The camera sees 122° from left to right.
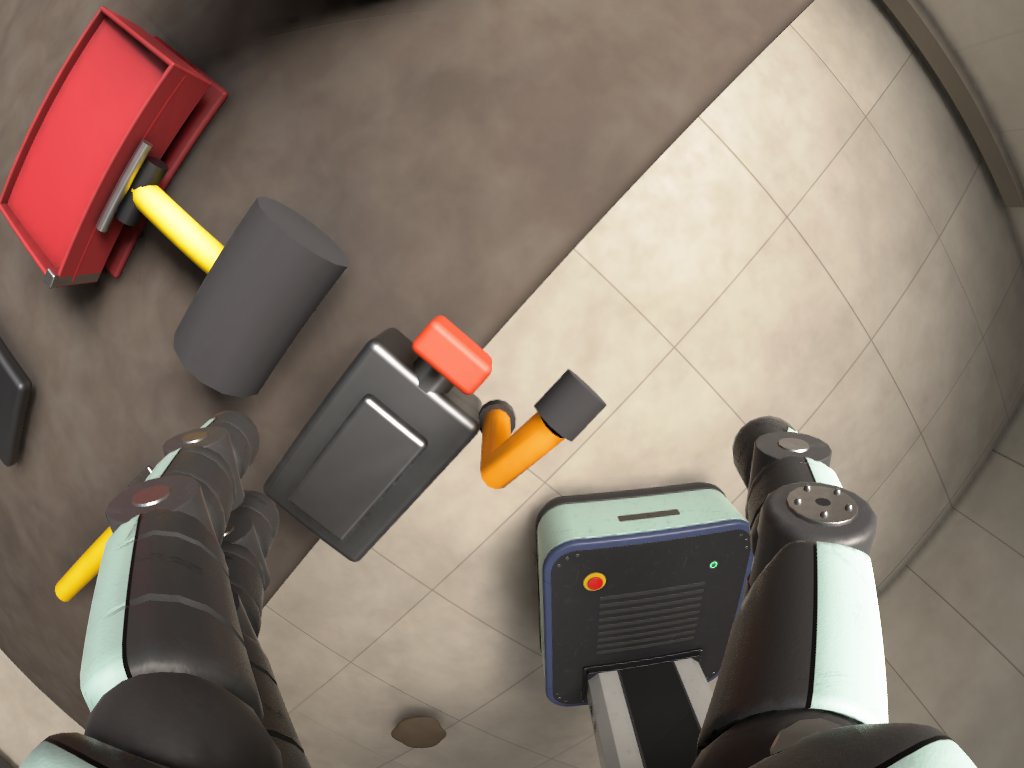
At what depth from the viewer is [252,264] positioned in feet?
0.791

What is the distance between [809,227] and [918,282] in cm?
47.1

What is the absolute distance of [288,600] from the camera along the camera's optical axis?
1236 millimetres

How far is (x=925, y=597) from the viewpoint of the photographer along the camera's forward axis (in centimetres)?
115.5

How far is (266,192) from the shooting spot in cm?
29.9

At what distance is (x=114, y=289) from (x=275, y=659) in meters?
1.500

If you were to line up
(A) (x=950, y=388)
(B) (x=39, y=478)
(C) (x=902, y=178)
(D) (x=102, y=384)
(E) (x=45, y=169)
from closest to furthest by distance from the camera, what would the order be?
(E) (x=45, y=169) < (D) (x=102, y=384) < (B) (x=39, y=478) < (C) (x=902, y=178) < (A) (x=950, y=388)

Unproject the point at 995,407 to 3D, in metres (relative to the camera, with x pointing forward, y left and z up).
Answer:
(1.168, -1.859, -0.090)

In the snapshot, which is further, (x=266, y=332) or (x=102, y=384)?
(x=102, y=384)

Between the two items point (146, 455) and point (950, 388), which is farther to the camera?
point (950, 388)

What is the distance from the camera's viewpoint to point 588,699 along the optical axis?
982 mm

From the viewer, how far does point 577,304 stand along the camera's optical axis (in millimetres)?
1044

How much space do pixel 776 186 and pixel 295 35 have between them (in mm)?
1100

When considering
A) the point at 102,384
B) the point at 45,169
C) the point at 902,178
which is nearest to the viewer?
the point at 45,169

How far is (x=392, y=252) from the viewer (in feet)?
1.033

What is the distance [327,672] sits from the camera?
1320 mm

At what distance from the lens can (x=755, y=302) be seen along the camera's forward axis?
3.453 feet

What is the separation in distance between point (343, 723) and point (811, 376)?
1944mm

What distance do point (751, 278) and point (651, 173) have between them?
0.349 metres

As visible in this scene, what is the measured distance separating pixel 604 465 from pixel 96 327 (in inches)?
41.52

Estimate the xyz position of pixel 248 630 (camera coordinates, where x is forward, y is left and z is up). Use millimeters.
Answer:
(91, 62, -58)

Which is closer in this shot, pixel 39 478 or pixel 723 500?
pixel 39 478

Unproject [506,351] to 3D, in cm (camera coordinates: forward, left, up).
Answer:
(106.7, 1.2, 7.2)
